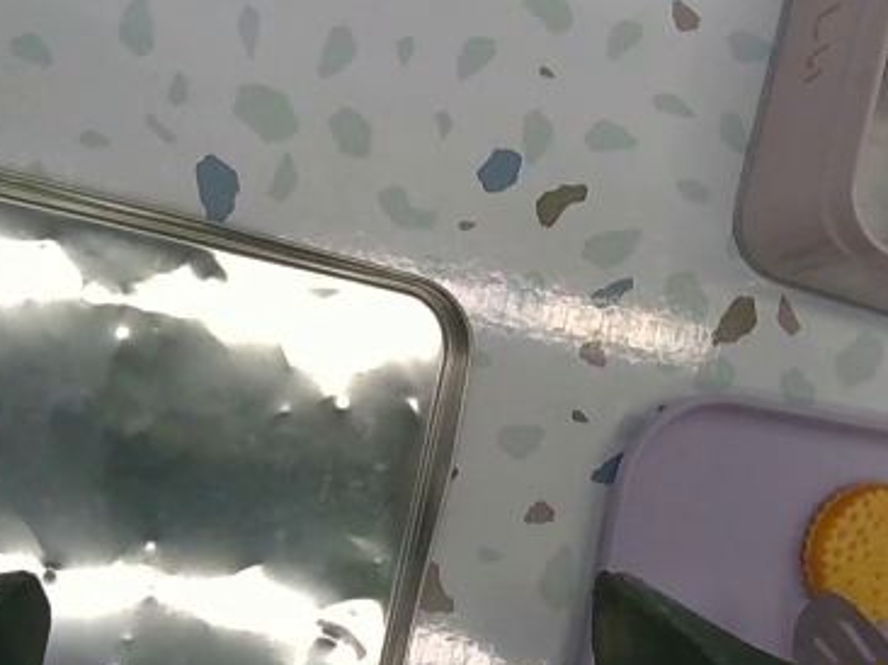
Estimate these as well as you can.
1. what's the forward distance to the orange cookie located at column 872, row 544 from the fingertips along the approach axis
The orange cookie located at column 872, row 544 lies ahead of the gripper tips, along the gripper axis, by 0.10 m.
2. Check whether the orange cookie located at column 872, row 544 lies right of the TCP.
Yes
